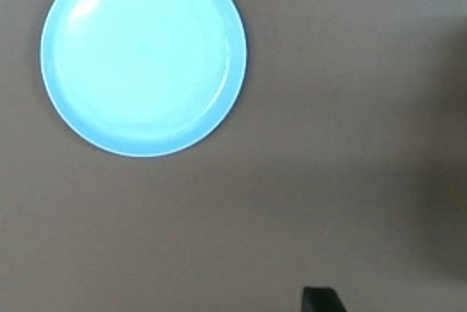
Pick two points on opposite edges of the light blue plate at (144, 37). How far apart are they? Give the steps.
Real size ≈ 18.6 cm
Opposite edges: (42, 53), (246, 53)
Apparent size = 246 - 42 = 204 px
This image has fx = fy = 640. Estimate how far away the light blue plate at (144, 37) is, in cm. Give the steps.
Distance = focal length · real size / apparent size = 640 · 18.6 / 204 = 58.4 cm
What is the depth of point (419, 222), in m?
0.61
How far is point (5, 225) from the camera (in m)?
0.61
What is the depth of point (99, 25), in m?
0.59
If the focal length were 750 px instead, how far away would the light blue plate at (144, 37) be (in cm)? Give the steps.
Distance = focal length · real size / apparent size = 750 · 18.6 / 204 = 68.4 cm
